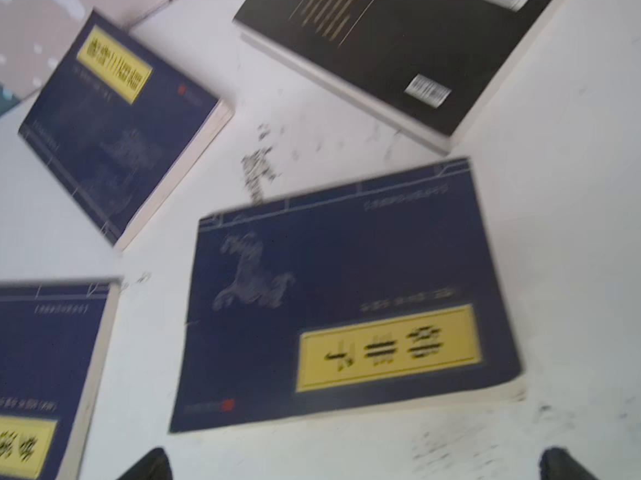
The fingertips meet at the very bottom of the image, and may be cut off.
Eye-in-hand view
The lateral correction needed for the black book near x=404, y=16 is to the right.
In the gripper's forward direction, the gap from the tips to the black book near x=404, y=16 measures 0.23 m.
